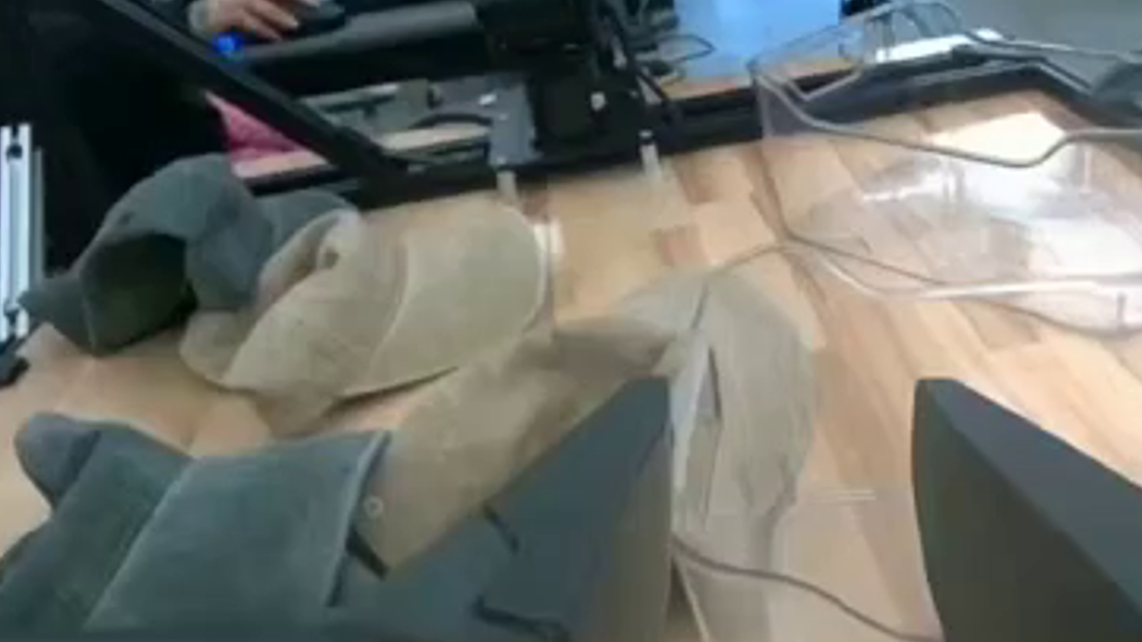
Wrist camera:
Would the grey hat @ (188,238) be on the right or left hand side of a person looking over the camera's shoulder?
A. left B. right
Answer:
A
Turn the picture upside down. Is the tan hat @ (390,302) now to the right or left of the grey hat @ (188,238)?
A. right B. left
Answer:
B
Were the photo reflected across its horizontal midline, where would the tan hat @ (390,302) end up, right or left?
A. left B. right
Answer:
A
